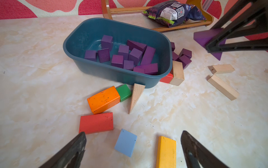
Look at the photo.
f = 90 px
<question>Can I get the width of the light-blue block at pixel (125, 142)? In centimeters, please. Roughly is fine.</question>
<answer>3cm.</answer>
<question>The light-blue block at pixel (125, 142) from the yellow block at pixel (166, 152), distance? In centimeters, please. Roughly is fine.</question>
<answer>8cm.</answer>
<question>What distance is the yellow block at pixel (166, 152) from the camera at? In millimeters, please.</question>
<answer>164mm.</answer>
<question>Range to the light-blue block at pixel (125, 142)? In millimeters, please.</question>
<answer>152mm.</answer>
